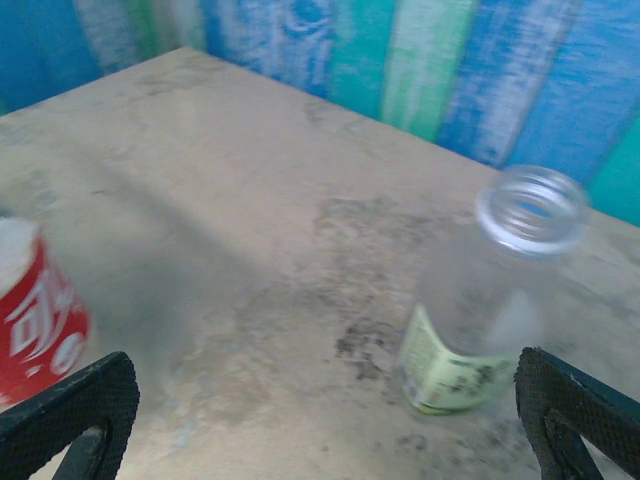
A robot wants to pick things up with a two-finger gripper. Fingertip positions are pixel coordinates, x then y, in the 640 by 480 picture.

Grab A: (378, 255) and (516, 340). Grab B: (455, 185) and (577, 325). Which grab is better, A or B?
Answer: B

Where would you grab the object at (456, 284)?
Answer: [[440, 221], [578, 290]]

